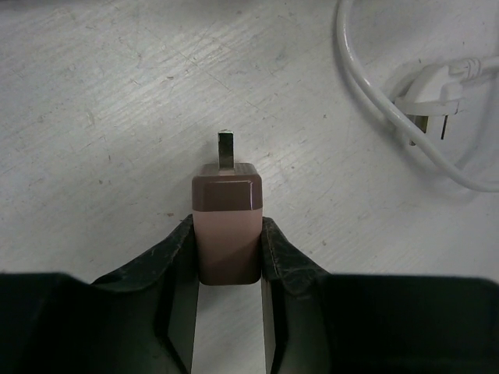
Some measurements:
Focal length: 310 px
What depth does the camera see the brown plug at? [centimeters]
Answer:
11.3
